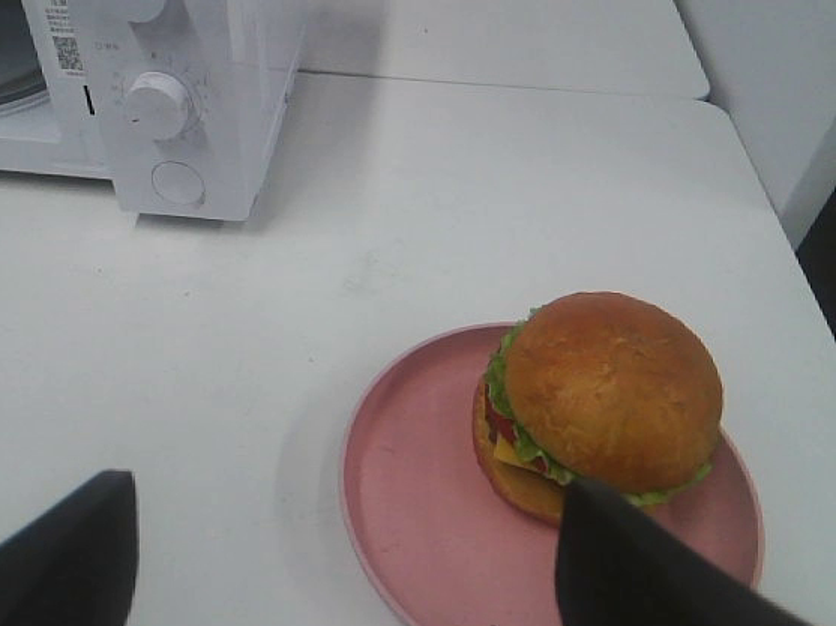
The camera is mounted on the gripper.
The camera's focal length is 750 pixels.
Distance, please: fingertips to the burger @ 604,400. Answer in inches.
9.3 in
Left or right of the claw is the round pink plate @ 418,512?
right
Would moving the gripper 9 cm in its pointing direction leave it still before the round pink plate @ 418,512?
yep
